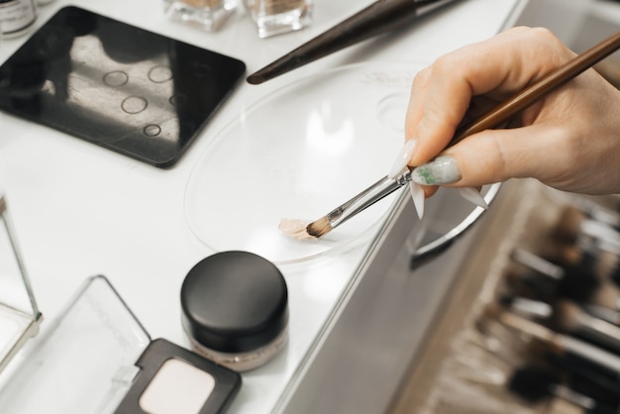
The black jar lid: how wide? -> 3.9 cm.
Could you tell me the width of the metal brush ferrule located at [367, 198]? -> 0.6 cm.
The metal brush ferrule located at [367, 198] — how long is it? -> 3.8 cm.
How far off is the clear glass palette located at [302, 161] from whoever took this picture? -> 52.7 cm.
